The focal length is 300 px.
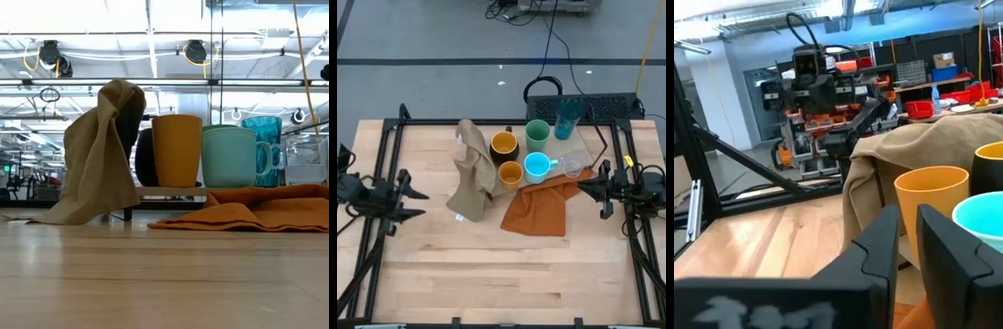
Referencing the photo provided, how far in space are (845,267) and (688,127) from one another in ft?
2.42

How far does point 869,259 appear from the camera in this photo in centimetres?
6.4

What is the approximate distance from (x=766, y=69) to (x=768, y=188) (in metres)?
4.79

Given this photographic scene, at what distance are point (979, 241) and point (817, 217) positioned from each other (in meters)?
0.59

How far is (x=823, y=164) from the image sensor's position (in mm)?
2277

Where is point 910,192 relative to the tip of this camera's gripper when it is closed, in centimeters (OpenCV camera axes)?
(4.6, 0.9, 17.7)

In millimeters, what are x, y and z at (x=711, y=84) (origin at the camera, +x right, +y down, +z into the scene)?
(-2125, -1352, 5266)

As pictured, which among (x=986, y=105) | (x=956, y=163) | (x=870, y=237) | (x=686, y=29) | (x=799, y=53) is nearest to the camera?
(x=870, y=237)

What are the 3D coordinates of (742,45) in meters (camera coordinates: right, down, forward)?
(-1.584, -2.011, 5.182)

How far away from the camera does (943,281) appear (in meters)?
0.07

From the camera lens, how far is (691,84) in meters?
5.22

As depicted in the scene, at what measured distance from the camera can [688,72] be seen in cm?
518.8

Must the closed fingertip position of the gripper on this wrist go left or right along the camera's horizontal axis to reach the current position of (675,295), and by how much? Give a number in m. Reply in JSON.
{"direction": "left", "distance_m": 0.044}

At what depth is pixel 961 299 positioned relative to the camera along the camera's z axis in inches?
2.36

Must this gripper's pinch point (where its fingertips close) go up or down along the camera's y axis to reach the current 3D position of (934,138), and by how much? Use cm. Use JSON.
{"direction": "up", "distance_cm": 5.1}

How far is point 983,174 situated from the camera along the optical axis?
0.31 metres

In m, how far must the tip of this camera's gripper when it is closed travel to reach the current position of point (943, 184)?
0.24

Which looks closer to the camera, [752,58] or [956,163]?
[956,163]

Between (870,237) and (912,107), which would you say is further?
(912,107)

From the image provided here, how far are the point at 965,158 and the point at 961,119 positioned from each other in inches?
2.24

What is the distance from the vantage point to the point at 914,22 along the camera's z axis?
14.687 ft

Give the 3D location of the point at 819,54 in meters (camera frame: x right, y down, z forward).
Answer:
(-0.037, -0.217, 0.587)

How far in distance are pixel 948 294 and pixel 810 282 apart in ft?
0.16

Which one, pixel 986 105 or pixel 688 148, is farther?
pixel 986 105

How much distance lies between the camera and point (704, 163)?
741mm

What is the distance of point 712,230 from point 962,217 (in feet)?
2.01

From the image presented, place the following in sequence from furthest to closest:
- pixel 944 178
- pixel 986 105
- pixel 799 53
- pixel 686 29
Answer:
1. pixel 686 29
2. pixel 986 105
3. pixel 799 53
4. pixel 944 178
